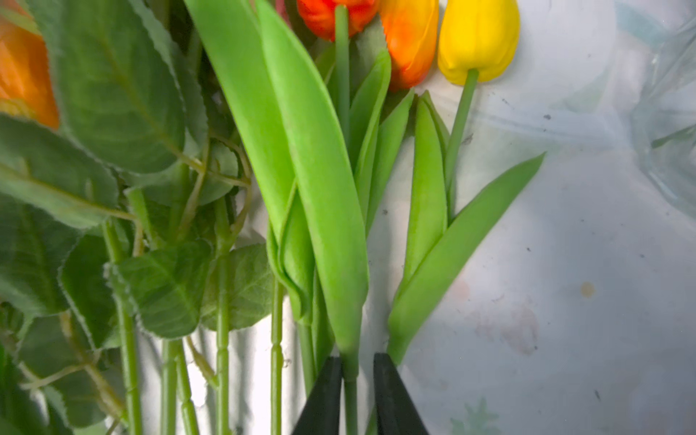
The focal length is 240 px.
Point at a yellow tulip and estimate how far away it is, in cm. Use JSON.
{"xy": [479, 32], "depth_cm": 10.4}
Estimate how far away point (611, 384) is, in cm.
10.9
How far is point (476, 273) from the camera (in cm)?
11.8
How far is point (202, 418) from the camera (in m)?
0.114
